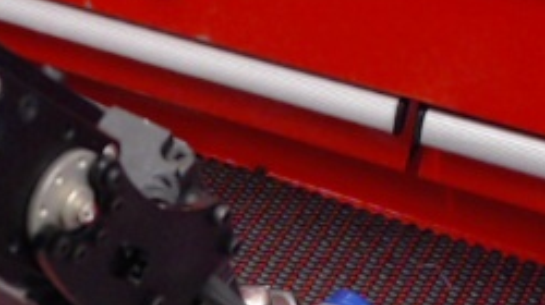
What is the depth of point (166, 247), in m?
0.261
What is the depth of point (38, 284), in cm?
26.4
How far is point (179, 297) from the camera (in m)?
0.276
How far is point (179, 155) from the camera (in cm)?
27.2
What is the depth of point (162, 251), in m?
0.261
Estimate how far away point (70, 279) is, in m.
0.237
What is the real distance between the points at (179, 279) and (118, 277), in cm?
2.5
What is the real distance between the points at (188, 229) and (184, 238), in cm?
0.2
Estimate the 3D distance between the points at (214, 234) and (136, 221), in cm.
3.3
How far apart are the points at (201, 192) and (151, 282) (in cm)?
2.8
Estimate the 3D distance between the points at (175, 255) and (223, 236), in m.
0.018
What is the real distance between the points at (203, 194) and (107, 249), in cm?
4.5
